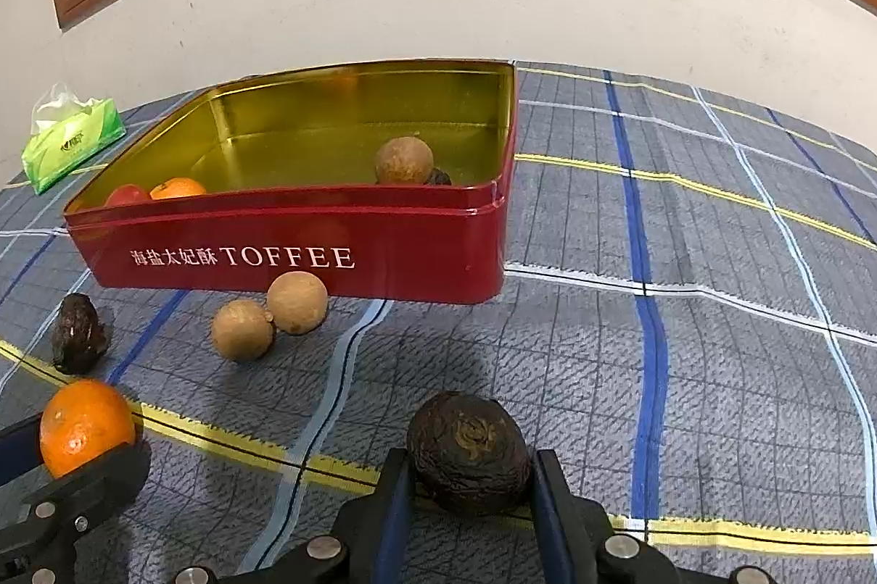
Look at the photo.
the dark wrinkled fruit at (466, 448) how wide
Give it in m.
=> 0.030 meters
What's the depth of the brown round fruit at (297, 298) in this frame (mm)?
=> 150 millimeters
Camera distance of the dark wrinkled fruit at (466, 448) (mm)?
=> 111 millimeters
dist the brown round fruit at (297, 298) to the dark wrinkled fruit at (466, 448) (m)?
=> 0.084 meters
